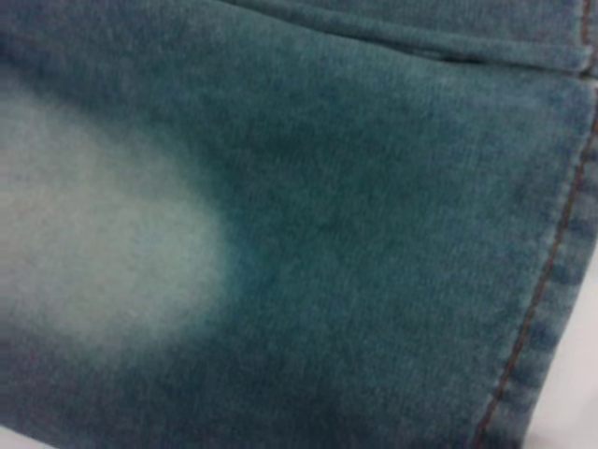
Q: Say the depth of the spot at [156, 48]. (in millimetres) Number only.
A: 227
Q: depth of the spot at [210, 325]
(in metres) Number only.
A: 0.217
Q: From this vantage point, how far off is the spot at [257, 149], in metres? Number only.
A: 0.231
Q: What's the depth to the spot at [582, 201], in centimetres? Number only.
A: 20.8
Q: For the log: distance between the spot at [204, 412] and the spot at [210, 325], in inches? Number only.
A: 1.2
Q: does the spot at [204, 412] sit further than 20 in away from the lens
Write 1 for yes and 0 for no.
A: 0
